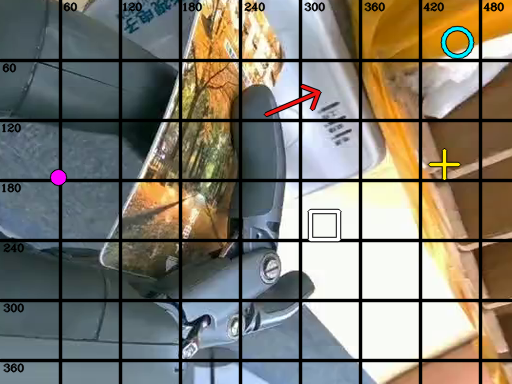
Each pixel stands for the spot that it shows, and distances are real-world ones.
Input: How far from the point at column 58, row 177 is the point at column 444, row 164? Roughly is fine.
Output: 129 centimetres
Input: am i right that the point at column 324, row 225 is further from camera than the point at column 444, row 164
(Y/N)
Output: Y
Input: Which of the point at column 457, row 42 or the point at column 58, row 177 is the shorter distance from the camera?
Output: the point at column 457, row 42
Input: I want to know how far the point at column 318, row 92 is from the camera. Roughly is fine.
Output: 16 centimetres
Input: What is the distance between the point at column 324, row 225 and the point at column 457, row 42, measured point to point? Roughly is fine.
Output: 16 centimetres
